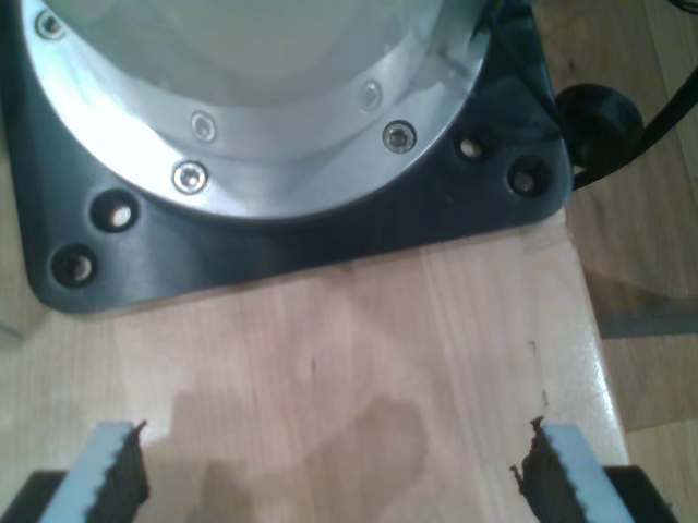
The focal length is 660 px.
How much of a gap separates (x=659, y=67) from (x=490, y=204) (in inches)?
34.20

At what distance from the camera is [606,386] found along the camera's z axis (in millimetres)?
180

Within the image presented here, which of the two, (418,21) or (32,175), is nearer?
(418,21)

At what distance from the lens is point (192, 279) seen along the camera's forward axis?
17.5 cm

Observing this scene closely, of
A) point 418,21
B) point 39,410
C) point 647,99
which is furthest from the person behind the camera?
point 647,99

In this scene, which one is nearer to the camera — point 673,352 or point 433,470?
point 433,470

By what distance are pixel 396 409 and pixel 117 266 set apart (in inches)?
3.25

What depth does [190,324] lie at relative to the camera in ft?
0.584

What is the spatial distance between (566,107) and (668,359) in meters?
0.708

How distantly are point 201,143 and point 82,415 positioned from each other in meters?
0.077

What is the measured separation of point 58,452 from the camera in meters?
0.173

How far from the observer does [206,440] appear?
0.573 ft

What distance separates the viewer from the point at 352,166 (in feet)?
0.553

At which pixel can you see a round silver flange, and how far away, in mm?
(252,120), 158 mm

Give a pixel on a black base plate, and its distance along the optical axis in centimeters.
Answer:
(273, 256), 17.7 centimeters

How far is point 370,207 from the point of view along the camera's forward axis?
178 millimetres

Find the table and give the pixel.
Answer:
(360,360)

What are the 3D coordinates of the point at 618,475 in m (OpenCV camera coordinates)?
(0.047, 0.036, 0.117)

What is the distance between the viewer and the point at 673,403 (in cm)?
78.6

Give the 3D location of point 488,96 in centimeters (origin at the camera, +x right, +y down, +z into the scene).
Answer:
(3.8, -4.7, 18.4)
